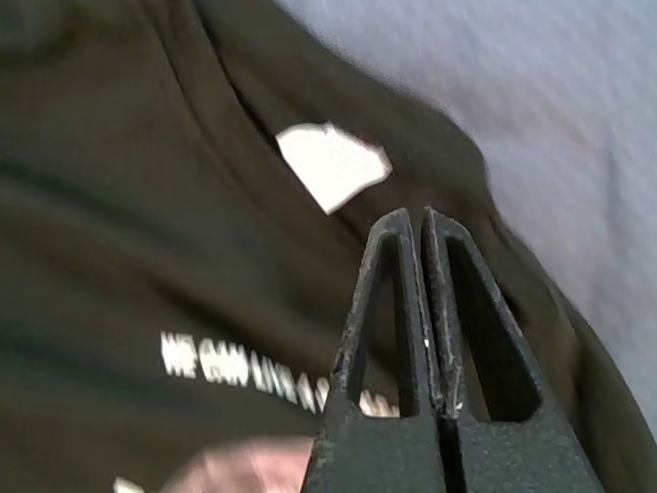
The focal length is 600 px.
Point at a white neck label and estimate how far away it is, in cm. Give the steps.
Pixel: (332, 163)
Edges: (314, 124), (359, 193)
Span in pixels = sqrt((359 - 314)^2 + (193 - 124)^2) = 82 px
Actual span: about 2.9 cm
Distance = focal length * actual span / span in pixels = 600 * 2.9 / 82 = 21.2 cm
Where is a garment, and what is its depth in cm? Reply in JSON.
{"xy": [1, 220], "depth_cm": 19.5}
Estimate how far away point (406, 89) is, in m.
0.221
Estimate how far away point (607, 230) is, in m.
0.232
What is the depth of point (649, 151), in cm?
22.9
